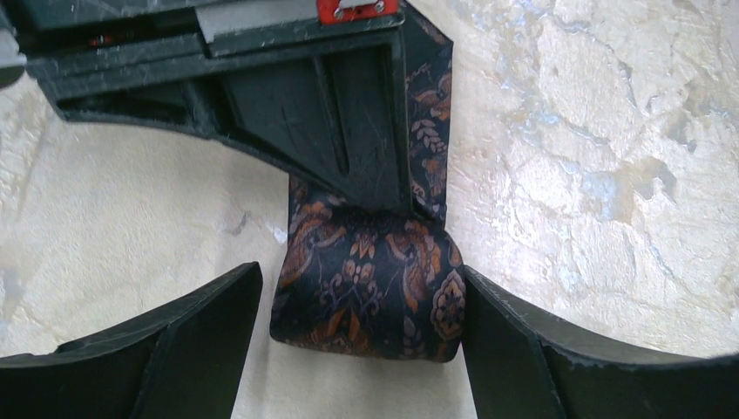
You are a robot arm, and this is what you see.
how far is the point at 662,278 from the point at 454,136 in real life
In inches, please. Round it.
Approximately 5 inches.
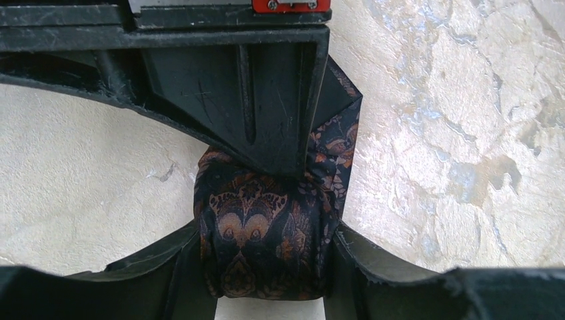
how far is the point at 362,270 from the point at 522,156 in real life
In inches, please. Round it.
Approximately 7 inches.
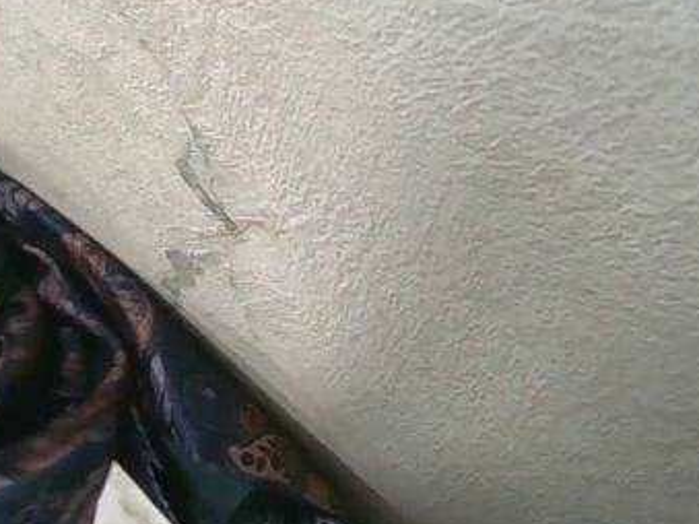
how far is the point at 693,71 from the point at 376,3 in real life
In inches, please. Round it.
Approximately 1 inch.
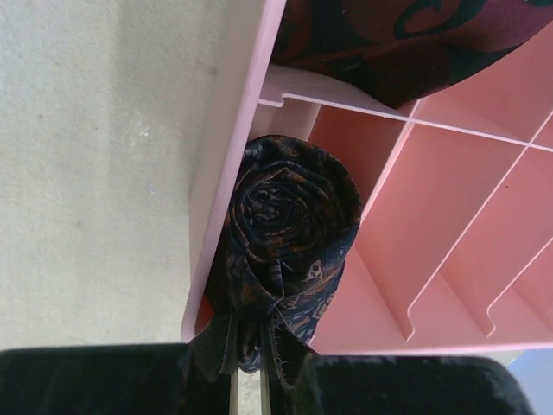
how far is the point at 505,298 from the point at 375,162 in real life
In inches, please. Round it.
Approximately 7 inches.
